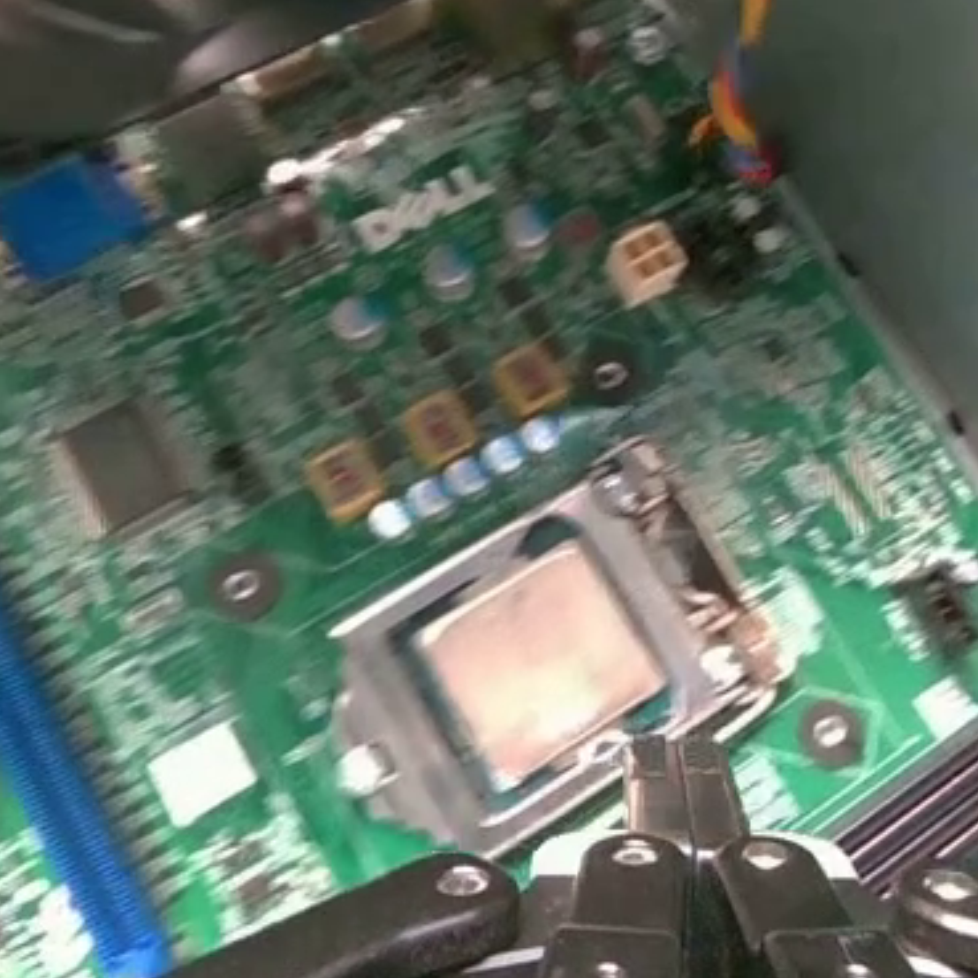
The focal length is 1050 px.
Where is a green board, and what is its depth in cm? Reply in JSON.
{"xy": [828, 483], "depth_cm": 19.8}
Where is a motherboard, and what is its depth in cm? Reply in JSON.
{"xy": [263, 483], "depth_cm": 18.3}
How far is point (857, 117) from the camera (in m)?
0.191
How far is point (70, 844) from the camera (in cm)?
15.8
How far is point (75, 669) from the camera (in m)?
0.174
